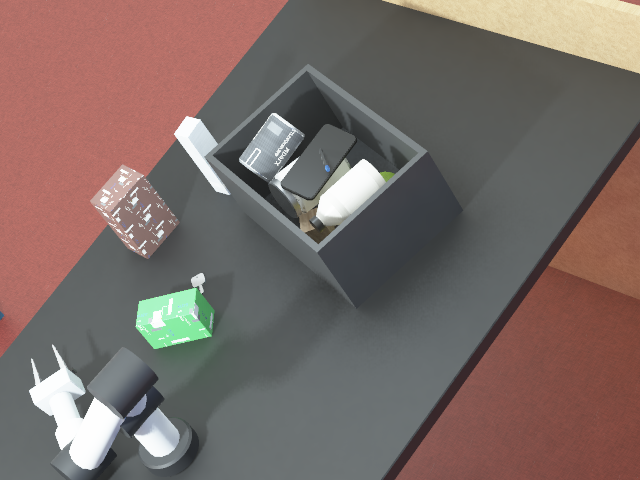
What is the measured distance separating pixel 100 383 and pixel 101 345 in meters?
0.521

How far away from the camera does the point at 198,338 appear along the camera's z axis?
371.2 cm

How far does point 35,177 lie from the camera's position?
220.80 inches

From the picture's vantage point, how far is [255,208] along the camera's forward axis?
3.698m

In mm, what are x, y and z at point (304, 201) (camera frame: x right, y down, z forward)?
(-28, -69, 3677)

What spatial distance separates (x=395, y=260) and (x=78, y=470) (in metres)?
0.661

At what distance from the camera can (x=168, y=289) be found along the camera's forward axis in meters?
3.825

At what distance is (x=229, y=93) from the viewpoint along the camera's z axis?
4.089 metres

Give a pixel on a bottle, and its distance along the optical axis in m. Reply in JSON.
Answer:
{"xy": [347, 195], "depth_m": 3.576}

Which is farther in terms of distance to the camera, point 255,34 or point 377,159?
point 255,34

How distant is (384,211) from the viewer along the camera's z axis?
3523mm

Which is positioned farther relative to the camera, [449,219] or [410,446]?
[449,219]

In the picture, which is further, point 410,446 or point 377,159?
point 377,159

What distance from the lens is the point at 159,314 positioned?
3.687m

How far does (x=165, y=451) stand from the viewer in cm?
352.3

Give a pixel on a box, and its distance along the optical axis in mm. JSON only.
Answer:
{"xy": [135, 211], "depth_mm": 3834}

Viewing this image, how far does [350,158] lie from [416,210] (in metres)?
0.302

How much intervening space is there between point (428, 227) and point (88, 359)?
69.7 centimetres

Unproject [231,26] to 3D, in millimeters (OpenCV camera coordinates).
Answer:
(-244, -589, 5646)
